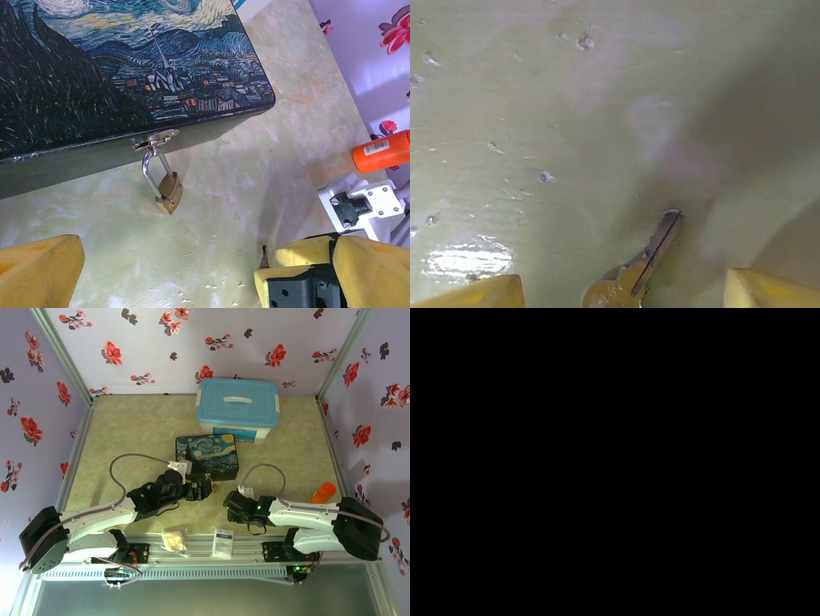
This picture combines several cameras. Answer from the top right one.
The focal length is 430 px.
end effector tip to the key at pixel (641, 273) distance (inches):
0.2
